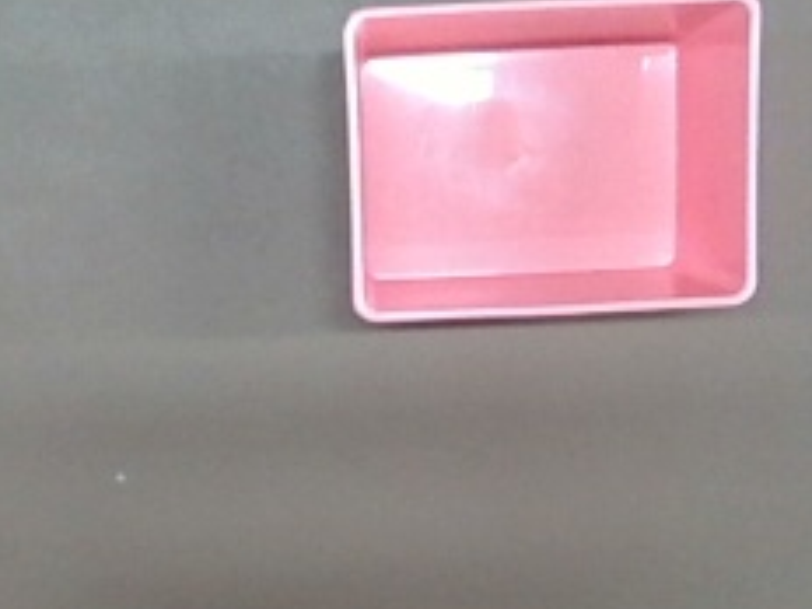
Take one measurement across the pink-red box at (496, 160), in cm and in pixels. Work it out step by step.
Real size ≈ 15.4 cm
Endpoints: (353, 167), (758, 149)
Size in the image = sqrt((758 - 353)^2 + (167 - 149)^2) = 405 px
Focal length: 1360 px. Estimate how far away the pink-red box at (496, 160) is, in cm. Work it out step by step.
Depth = focal length * real size / size in the image = 1360 * 15.4 / 405 = 51.7 cm
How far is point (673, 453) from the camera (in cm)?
56.7
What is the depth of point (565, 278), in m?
0.546
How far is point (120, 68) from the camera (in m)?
0.542
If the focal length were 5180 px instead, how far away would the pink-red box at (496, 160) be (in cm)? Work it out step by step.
Depth = focal length * real size / size in the image = 5180 * 15.4 / 405 = 197.0 cm
